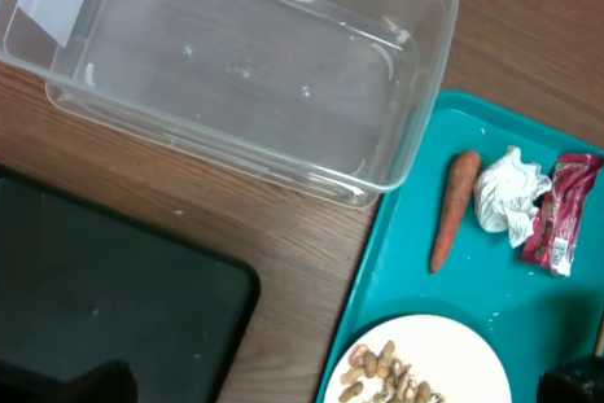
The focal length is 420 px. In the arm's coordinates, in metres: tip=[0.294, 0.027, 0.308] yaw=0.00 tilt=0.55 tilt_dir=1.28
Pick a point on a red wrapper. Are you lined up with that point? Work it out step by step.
Red wrapper: pixel (548, 252)
Where the gripper would land: (281, 290)
Gap right in the image ≈ 0.264 m
Gap up in the image ≈ 0.040 m
Image right, in the arm's axes = (cos(yaw), sin(yaw)) = (cos(0.00), sin(0.00)) = (1.000, 0.000)
Image up, in the arm's axes = (-sin(yaw), cos(yaw)) = (0.000, 1.000)
Move = gap right × image right + gap up × image up = 0.264 × (1.000, 0.000) + 0.040 × (0.000, 1.000) = (0.264, 0.040) m
New position = tip + move = (0.294, 0.027) + (0.264, 0.040) = (0.558, 0.067) m
Length of the move = √(0.264² + 0.040²) = 0.267 m
Lined up (within 0.02 m)? 0.267 ≥ 0.02, so no
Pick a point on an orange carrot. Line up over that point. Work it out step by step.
Orange carrot: pixel (464, 169)
Where the gripper would land: (281, 290)
Gap right in the image ≈ 0.174 m
Gap up in the image ≈ 0.119 m
Image right, in the arm's axes = (cos(yaw), sin(yaw)) = (cos(0.00), sin(0.00)) = (1.000, 0.000)
Image up, in the arm's axes = (-sin(yaw), cos(yaw)) = (0.000, 1.000)
Move = gap right × image right + gap up × image up = 0.174 × (1.000, 0.000) + 0.119 × (0.000, 1.000) = (0.174, 0.119) m
New position = tip + move = (0.294, 0.027) + (0.174, 0.119) = (0.468, 0.146) m
Length of the move = √(0.174² + 0.119²) = 0.211 m
Lined up to begin with (within 0.02 m)? 0.211 ≥ 0.02, so no
